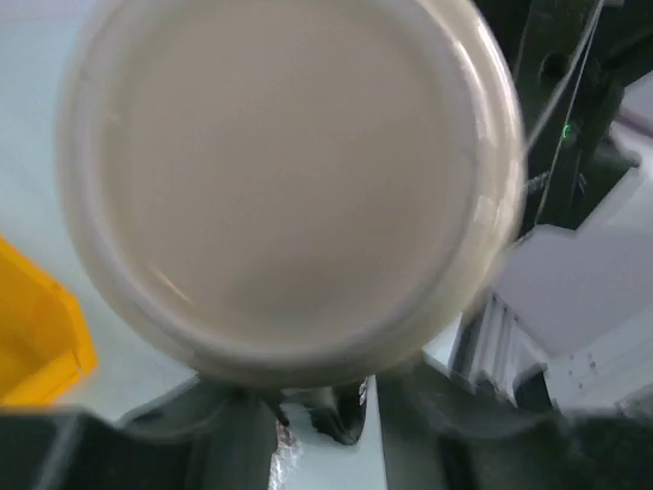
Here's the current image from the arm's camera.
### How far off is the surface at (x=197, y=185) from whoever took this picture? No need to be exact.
4 in

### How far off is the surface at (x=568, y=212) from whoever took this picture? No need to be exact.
11 in

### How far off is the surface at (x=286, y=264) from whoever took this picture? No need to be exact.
3 in

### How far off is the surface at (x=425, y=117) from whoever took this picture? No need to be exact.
3 in

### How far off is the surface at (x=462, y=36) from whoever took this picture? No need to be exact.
3 in

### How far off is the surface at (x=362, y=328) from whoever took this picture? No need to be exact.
3 in

